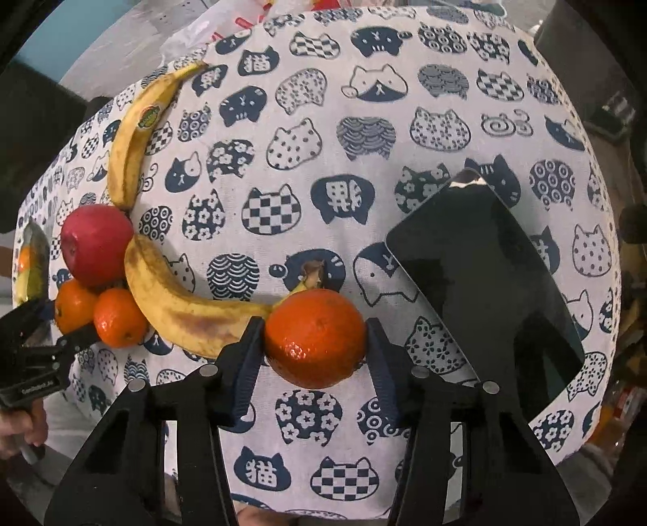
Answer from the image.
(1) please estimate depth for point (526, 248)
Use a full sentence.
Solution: The distance between the lens and point (526, 248) is 10.7 cm.
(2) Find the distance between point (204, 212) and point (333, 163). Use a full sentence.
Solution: In the real scene, point (204, 212) and point (333, 163) are separated by 9.9 cm, point to point.
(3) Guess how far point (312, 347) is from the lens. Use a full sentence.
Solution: The depth of point (312, 347) is 9.7 cm.
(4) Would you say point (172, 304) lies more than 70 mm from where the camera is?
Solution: yes
